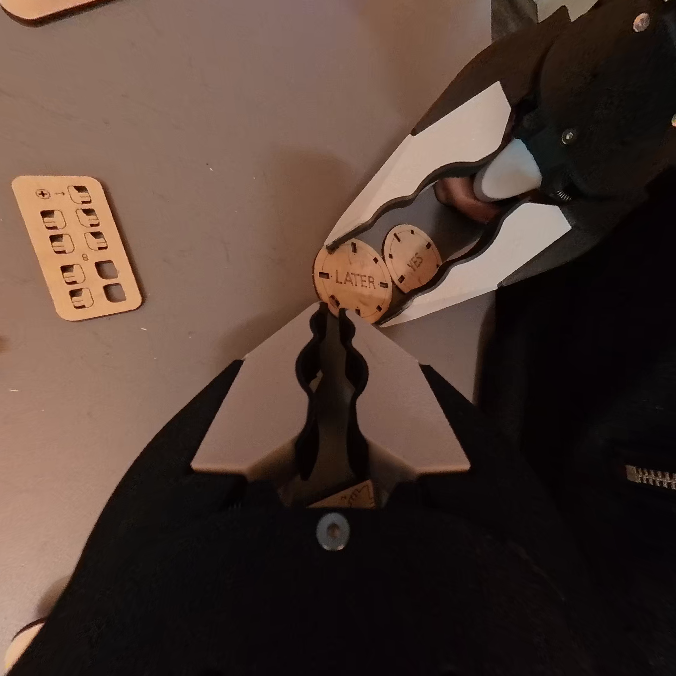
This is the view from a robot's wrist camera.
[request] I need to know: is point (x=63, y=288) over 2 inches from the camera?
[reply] yep
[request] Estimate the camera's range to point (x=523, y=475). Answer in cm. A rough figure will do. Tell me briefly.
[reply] Along the camera's viewing axis, point (x=523, y=475) is 6 centimeters out.
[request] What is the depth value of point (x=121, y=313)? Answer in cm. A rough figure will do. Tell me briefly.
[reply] Measured from the camera, point (x=121, y=313) is 11 centimeters away.
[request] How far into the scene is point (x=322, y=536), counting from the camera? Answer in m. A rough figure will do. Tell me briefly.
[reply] Along the camera's viewing axis, point (x=322, y=536) is 0.05 meters out.
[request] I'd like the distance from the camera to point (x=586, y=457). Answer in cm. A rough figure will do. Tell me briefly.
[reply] Point (x=586, y=457) is at a depth of 15 centimeters.
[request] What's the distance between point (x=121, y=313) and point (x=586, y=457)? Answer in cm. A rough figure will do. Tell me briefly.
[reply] The distance from point (x=121, y=313) to point (x=586, y=457) is 23 centimeters.
